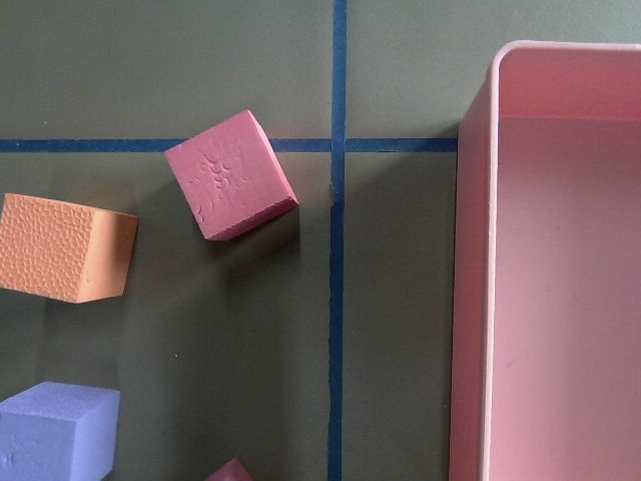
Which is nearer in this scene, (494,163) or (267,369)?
(494,163)

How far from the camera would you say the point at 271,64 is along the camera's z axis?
0.347 meters

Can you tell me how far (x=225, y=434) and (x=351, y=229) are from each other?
0.586 ft

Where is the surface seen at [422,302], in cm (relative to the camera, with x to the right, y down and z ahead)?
(7.4, 4.6, 34.0)

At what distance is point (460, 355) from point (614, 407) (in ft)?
0.421

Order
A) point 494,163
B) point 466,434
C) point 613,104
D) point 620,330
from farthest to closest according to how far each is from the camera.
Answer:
point 620,330 → point 613,104 → point 466,434 → point 494,163

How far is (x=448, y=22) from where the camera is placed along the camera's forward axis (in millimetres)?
342

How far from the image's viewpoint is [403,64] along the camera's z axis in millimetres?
343

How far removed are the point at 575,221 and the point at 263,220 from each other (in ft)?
0.736

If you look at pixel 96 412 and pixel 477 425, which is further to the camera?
pixel 96 412

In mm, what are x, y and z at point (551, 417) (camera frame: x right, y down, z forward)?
(165, 128, 332)

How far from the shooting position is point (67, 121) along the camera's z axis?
13.91 inches

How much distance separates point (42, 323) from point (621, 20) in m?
0.487

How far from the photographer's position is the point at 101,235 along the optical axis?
30.3 cm

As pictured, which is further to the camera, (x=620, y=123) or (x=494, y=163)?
(x=620, y=123)

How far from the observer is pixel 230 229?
0.986ft

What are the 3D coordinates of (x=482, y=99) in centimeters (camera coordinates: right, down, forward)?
(9.1, -7.9, 26.2)

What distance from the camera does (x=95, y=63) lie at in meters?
0.353

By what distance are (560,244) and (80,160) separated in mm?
362

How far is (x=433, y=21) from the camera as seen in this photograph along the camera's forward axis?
0.342m

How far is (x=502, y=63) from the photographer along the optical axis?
250 mm

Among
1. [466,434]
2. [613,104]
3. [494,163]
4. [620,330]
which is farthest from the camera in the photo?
[620,330]

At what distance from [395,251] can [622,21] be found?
0.236 meters
